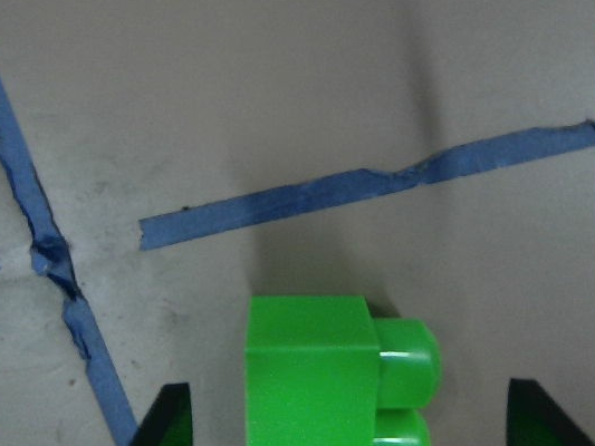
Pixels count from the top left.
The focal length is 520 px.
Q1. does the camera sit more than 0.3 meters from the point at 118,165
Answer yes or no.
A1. No

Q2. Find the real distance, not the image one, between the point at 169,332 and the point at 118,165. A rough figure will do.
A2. ~0.06 meters

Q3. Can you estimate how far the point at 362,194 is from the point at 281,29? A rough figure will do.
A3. ~0.05 meters

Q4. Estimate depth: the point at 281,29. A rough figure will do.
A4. ~0.15 meters

